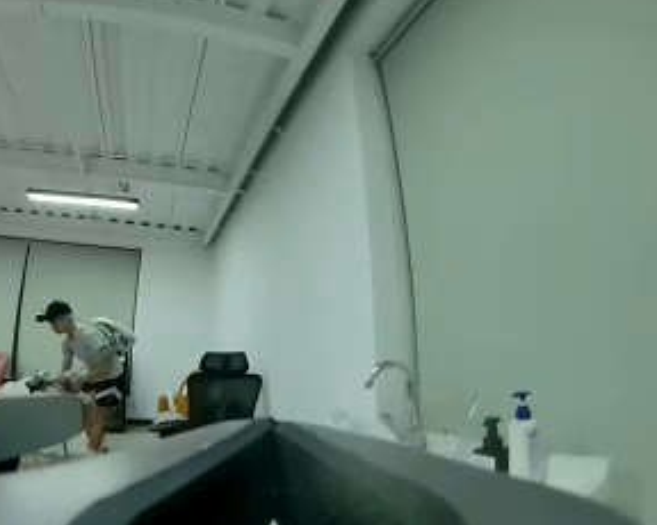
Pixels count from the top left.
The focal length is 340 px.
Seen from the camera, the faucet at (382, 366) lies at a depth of 3.1 ft.
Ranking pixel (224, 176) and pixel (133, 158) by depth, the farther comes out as pixel (224, 176).
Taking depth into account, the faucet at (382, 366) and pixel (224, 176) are 9.9 ft apart.
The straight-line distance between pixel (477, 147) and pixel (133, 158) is 10.0 ft.
